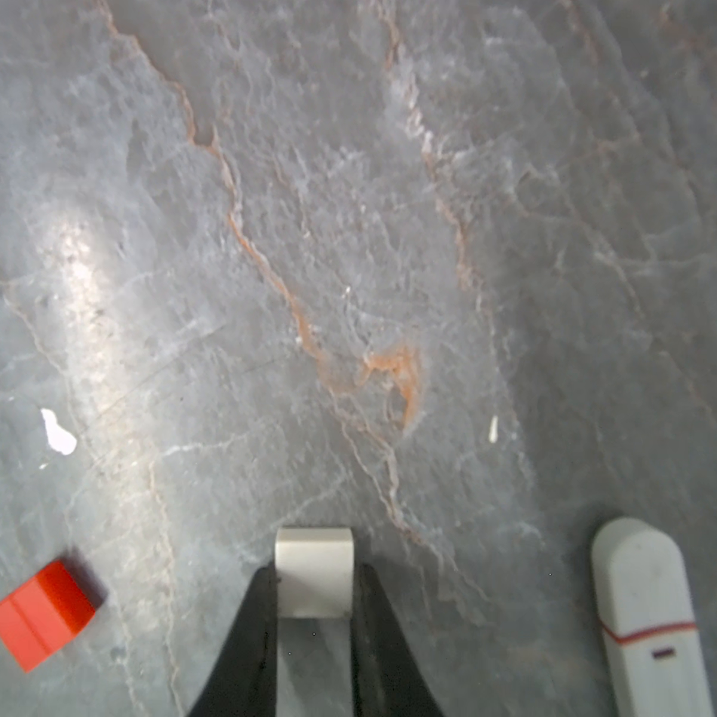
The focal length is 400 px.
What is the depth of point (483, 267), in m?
0.094
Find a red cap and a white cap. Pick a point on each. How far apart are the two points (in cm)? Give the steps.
Red cap: at (40, 613), depth ≈ 9.1 cm
White cap: at (313, 568), depth ≈ 9.1 cm
Gap across the image ≈ 6.3 cm
Depth gap = 9.1 - 9.1 = 0.0 cm
Distance = sqrt(gap across the image^2 + depth gap^2) = sqrt(6.3^2 + 0.0^2) = 6.3 cm
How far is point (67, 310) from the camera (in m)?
0.096
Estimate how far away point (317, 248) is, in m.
0.095
